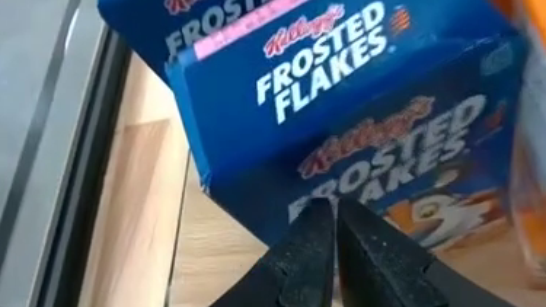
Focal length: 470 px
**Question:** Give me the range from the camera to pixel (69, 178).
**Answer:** 330 millimeters

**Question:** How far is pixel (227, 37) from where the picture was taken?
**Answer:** 111 millimeters

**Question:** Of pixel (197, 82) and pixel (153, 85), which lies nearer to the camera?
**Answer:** pixel (197, 82)

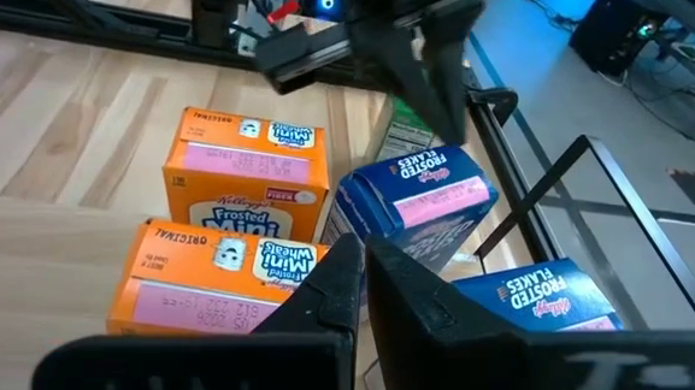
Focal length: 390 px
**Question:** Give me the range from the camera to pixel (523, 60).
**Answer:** 2871 millimeters

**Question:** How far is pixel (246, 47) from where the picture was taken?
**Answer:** 502 millimeters

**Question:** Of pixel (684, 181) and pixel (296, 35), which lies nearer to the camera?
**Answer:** pixel (296, 35)

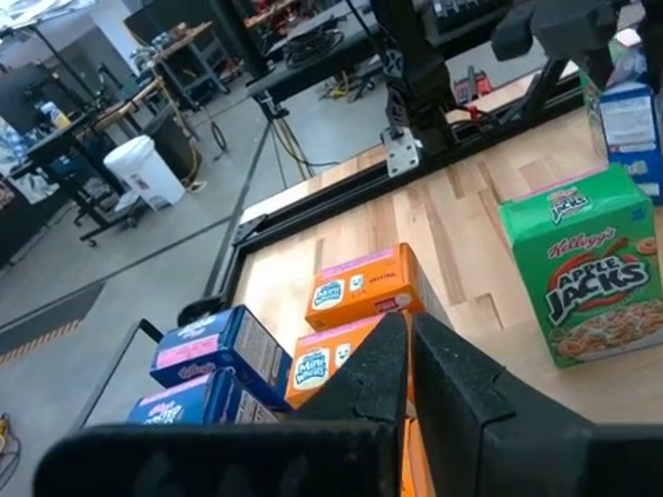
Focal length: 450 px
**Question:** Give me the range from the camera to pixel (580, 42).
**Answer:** 311 millimeters

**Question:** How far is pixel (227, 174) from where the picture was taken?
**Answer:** 4058 millimeters

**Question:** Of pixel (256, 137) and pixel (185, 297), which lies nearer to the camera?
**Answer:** pixel (185, 297)

